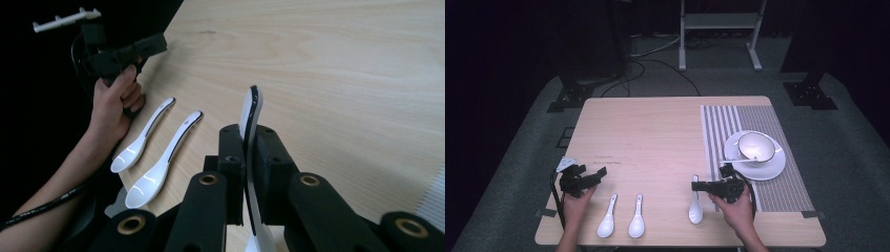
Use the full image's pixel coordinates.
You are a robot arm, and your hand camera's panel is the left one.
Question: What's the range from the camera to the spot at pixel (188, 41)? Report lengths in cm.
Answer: 39.0

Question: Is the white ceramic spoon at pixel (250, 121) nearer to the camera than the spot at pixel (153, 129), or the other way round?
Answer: white ceramic spoon at pixel (250, 121)

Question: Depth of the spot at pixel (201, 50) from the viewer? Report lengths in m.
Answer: 0.344

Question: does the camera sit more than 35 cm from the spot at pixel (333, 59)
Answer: Nope

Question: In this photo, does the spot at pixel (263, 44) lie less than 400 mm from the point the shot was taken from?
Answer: Yep

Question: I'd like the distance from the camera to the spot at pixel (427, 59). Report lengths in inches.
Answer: 5.5

